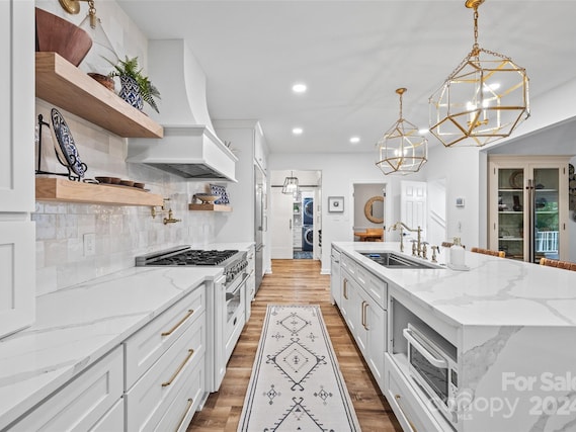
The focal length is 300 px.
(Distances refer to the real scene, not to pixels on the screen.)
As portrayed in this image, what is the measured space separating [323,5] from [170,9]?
1.02m

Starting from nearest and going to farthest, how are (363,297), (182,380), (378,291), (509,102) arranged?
(182,380), (378,291), (363,297), (509,102)

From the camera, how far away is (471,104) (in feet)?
5.63

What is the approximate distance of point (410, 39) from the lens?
239 centimetres

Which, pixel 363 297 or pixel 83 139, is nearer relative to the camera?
pixel 83 139

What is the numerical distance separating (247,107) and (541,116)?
3559 millimetres

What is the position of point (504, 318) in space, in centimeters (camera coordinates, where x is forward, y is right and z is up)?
(110, 78, -37)

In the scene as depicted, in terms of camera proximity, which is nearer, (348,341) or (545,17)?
(545,17)

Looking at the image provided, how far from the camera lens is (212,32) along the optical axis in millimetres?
2264

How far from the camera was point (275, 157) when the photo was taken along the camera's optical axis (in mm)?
6655

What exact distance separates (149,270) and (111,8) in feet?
5.52

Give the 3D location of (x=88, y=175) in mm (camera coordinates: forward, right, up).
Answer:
(1644, -1109, 226)

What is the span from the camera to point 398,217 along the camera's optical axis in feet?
22.1

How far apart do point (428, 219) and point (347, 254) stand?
414 cm

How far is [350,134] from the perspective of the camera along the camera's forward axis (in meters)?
5.18

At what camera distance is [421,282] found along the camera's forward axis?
165 centimetres

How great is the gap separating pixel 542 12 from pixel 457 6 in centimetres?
62

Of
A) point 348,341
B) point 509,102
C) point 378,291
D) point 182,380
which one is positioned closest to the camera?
point 182,380

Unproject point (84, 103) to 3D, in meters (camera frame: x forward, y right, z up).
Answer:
(1.37, -0.95, 0.52)

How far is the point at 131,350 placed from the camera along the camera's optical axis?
1013 millimetres

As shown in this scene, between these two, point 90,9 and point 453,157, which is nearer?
point 90,9

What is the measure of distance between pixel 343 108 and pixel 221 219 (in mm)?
2293

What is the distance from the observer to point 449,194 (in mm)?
5621
